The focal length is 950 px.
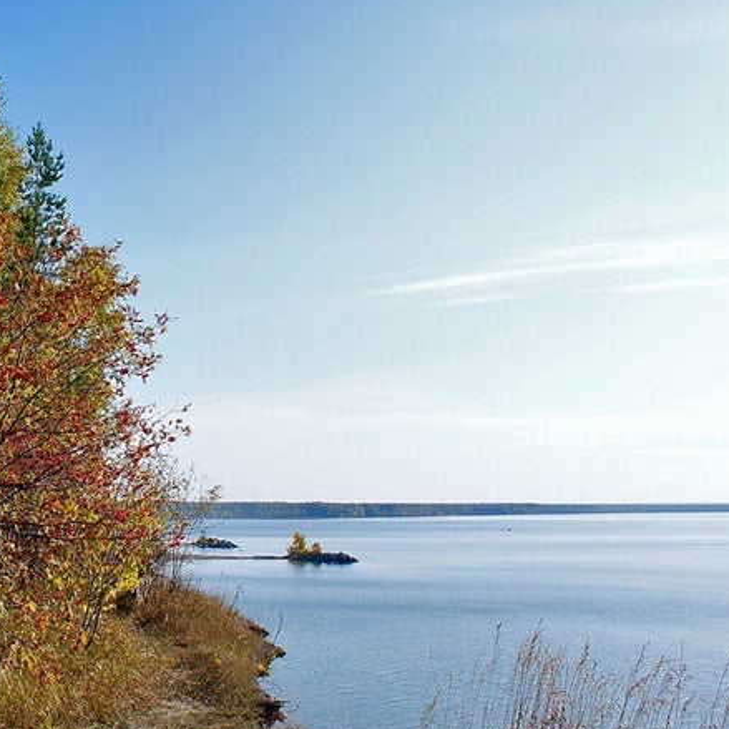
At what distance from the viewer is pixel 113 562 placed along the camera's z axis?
1406 centimetres

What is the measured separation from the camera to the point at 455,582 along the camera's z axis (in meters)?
59.2

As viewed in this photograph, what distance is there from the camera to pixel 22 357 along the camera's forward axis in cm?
895

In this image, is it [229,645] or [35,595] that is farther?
[229,645]

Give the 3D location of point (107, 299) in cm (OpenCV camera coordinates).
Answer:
(-280, -70, 1029)

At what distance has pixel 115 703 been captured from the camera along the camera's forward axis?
11.5m

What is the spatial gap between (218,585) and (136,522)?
40053 mm

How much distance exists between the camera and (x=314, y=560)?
78621 millimetres

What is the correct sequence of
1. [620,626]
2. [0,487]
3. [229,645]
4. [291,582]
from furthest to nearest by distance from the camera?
[291,582] > [620,626] > [229,645] > [0,487]

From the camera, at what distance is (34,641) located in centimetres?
878

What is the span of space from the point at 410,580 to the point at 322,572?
9485 millimetres

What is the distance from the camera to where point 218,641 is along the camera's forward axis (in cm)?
1984

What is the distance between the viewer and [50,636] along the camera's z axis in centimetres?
996

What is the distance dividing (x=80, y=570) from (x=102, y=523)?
1935mm

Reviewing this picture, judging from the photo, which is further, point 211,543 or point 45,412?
point 211,543

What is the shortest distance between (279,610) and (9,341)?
33172 mm

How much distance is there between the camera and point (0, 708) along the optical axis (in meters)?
9.20

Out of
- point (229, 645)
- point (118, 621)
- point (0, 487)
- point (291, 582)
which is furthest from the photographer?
point (291, 582)

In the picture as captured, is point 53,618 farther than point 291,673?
No

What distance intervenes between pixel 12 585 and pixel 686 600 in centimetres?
4414

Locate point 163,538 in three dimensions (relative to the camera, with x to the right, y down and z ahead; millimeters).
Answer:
(-3978, 3453, 18699)

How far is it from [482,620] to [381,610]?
5766mm

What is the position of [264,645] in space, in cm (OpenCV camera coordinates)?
(-272, 765, 2577)
